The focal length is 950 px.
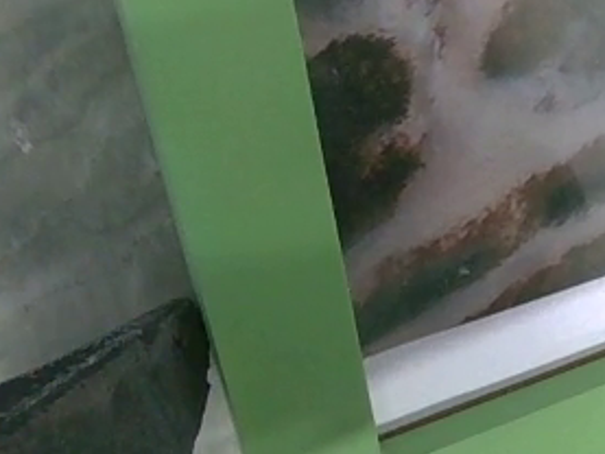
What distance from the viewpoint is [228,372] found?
0.474 ft

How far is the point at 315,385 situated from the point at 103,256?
0.037 m

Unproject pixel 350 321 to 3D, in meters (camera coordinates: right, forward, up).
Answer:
(0.008, 0.146, -0.014)

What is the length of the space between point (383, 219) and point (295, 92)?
3.2 cm

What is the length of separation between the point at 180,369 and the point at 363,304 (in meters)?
0.032

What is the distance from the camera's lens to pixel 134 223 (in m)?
0.151

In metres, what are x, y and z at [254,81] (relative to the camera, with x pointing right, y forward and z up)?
(-0.006, 0.128, 0.019)

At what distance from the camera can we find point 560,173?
6.15 inches

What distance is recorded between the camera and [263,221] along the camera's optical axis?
0.136 meters

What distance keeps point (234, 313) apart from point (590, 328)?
6.7 centimetres

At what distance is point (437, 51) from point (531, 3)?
0.055 ft

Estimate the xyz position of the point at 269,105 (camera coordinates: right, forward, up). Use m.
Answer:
(-0.004, 0.129, 0.016)

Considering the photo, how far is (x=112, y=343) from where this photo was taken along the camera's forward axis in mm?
129

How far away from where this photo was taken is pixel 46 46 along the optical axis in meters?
0.138

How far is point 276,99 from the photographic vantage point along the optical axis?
129mm

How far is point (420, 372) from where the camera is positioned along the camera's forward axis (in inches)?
6.42

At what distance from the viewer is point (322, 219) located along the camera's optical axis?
0.137 meters

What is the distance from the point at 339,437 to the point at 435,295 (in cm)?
2.8
